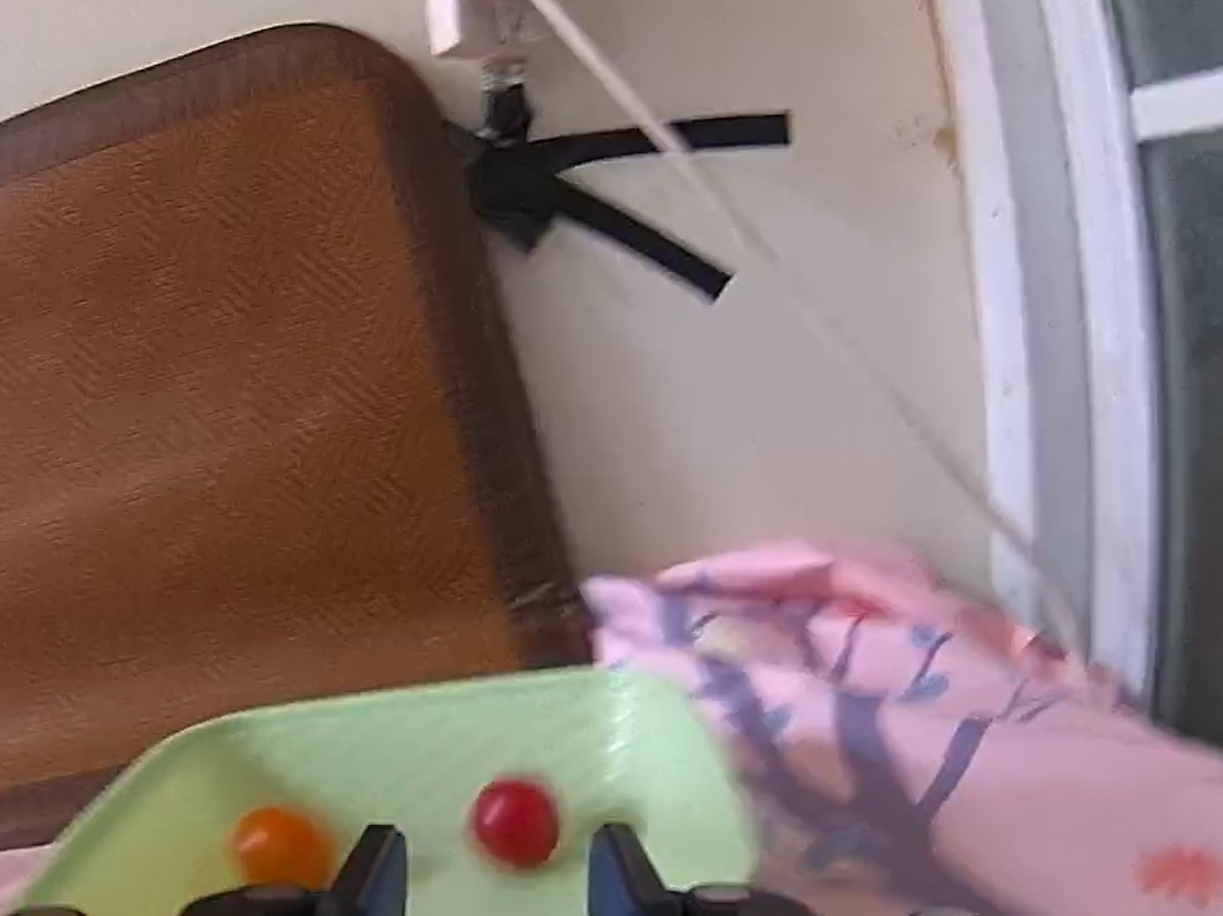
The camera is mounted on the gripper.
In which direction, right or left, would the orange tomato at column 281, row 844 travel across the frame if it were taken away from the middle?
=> Left.
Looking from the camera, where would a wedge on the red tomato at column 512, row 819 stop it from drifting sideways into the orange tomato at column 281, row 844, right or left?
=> Left.
